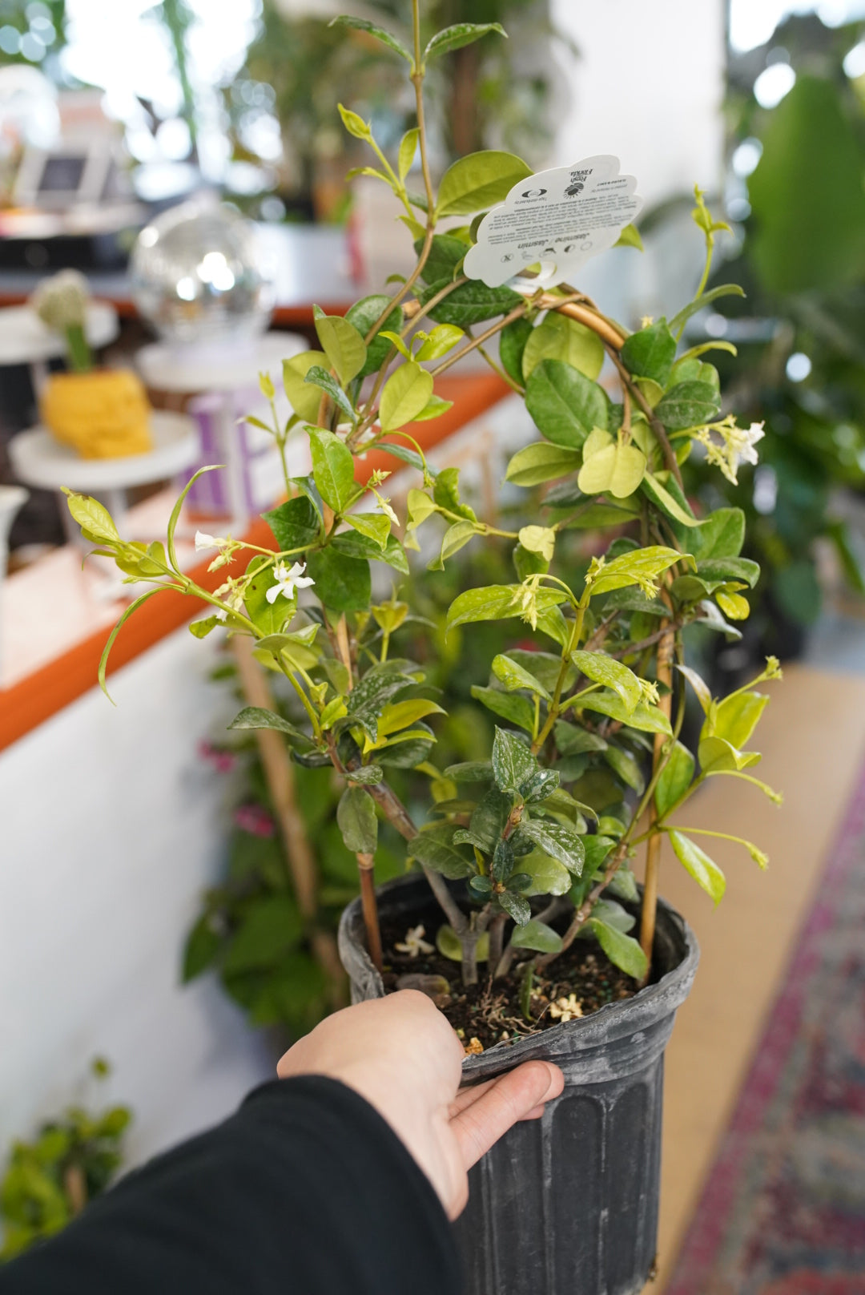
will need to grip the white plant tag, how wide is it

0.06 meters.

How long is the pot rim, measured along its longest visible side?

0.21 meters.

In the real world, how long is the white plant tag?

0.12 meters.

